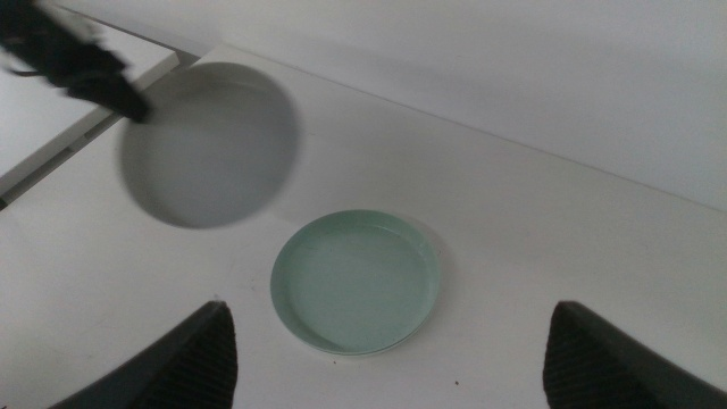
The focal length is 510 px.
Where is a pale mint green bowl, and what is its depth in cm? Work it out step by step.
Position in the image: (354, 280)
Opposite edges: (270, 282), (439, 282)
Span in the image = 439 - 270 = 169 px
Real span ~ 18.5 cm
Depth = focal length * real span / span in the image = 510 * 18.5 / 169 = 55.8 cm
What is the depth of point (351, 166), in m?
0.705
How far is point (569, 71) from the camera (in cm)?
58.3
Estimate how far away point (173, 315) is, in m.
0.572
